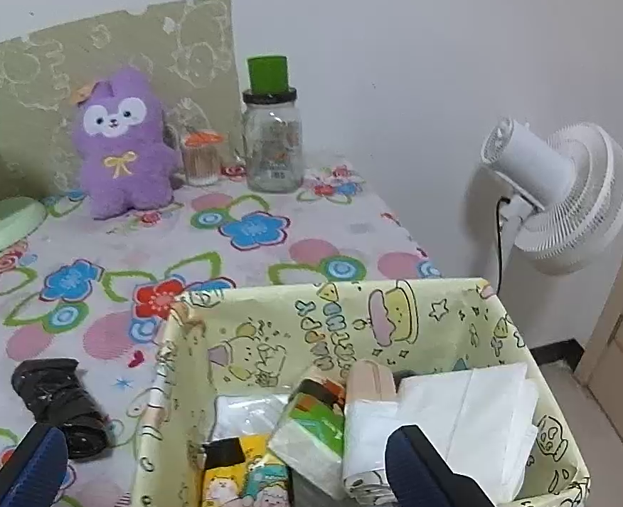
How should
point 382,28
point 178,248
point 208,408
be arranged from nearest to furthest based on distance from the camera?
1. point 208,408
2. point 178,248
3. point 382,28

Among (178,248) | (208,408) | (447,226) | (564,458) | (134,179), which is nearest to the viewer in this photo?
(564,458)

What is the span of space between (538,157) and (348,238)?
39.0 cm

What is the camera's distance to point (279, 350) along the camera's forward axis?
0.264 meters

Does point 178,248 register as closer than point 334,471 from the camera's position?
No

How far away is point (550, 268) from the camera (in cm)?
68.4

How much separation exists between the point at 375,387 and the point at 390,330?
4.6 cm

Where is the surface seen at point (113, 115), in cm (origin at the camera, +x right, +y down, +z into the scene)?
(-26.4, -20.0, 54.3)

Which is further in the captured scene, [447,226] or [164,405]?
[447,226]

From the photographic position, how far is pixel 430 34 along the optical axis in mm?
677

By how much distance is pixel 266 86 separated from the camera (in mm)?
538

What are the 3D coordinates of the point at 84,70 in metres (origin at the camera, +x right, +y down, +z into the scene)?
(-0.330, -0.296, 0.571)

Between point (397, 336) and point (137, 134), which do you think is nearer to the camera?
point (397, 336)

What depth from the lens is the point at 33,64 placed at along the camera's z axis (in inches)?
21.14

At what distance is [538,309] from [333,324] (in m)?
1.064

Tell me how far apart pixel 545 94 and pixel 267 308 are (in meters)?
0.829

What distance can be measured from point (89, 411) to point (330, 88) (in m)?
0.610

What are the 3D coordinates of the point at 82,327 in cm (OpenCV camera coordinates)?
(-21.1, 6.6, 36.3)

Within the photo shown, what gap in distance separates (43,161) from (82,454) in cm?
56.8

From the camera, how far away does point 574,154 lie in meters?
0.660

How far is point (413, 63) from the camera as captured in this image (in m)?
0.699

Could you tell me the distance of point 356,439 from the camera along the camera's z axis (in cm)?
19.5

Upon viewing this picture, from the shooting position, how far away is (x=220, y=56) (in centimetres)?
62.2
